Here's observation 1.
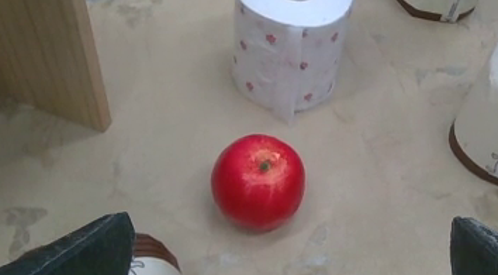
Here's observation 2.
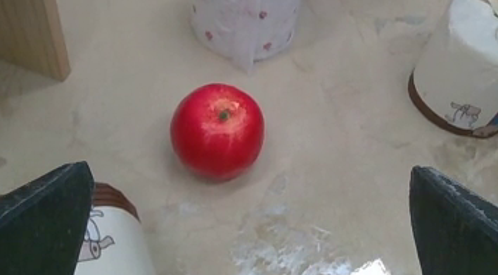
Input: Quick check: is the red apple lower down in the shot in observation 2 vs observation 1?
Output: no
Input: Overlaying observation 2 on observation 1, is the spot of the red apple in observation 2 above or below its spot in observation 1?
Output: above
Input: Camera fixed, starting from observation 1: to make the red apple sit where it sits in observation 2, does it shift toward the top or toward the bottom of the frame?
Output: toward the top
